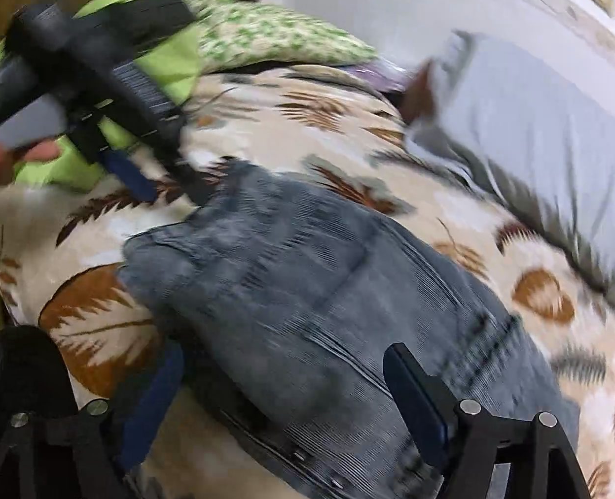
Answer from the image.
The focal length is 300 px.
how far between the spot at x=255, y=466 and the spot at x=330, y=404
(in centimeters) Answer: Roughly 6.1cm.
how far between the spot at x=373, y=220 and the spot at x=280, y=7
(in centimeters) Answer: Roughly 67.4cm.
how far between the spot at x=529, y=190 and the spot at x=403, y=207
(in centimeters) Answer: Roughly 26.8cm.
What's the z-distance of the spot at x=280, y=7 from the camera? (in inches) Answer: Around 22.3in.
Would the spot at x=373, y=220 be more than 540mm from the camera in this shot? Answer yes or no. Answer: No.
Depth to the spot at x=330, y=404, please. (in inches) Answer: Approximately 6.2in.
